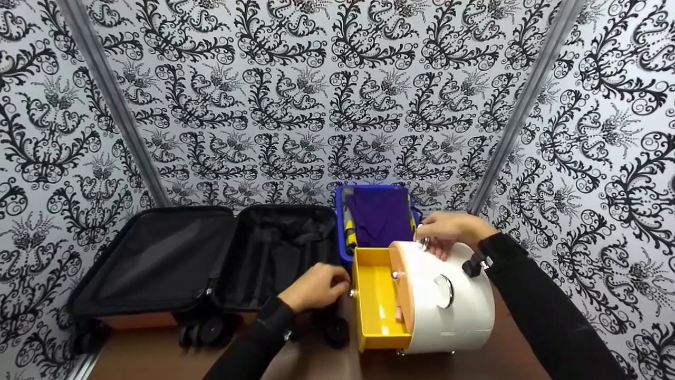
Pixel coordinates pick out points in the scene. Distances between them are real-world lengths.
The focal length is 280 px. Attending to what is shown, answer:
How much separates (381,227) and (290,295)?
1.390 feet

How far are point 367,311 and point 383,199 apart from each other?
39.8 centimetres

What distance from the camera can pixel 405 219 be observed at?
0.938 m

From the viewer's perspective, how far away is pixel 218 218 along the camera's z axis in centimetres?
87.2

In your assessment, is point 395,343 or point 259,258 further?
point 259,258

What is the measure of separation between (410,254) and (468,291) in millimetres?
130

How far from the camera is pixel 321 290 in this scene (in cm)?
57.3

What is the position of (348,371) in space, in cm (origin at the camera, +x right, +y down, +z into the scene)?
(2.9, 42.5, 63.8)

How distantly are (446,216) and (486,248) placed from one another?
9.8 centimetres

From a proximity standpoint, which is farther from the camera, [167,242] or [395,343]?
[167,242]

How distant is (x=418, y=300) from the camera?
53.8 centimetres

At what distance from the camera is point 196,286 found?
0.683m

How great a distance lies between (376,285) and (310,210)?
13.71 inches

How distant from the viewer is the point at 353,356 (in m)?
0.670

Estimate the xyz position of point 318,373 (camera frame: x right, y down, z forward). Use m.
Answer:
(-0.041, 0.425, 0.631)

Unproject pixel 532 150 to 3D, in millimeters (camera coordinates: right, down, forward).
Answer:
(596, -113, 836)

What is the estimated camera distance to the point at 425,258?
23.33 inches

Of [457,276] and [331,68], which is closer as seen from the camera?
[457,276]

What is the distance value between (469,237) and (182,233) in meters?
0.784

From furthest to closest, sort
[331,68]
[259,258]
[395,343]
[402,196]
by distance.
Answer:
[402,196] → [259,258] → [331,68] → [395,343]

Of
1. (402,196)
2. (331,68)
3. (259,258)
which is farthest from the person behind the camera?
(402,196)

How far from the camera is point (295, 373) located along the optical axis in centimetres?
62.4

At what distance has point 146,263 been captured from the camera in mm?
753
